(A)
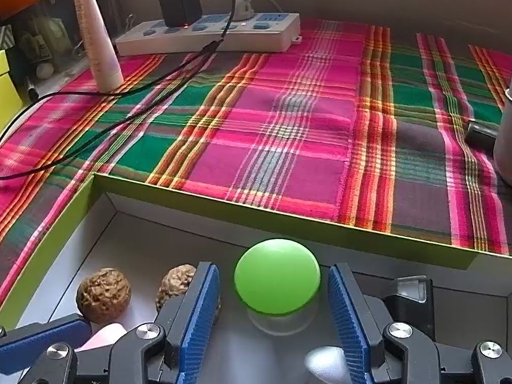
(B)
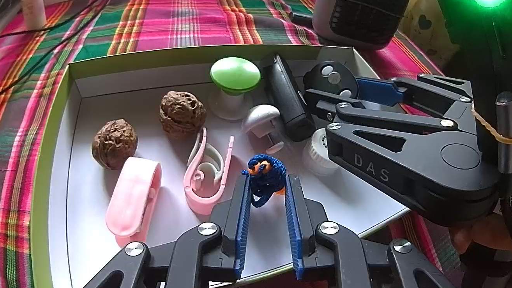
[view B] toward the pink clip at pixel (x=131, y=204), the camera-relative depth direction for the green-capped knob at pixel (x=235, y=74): closer
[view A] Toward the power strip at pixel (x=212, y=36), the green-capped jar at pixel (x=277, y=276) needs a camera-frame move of 2.7 in to the left, 8.3 in up and 8.3 in forward.
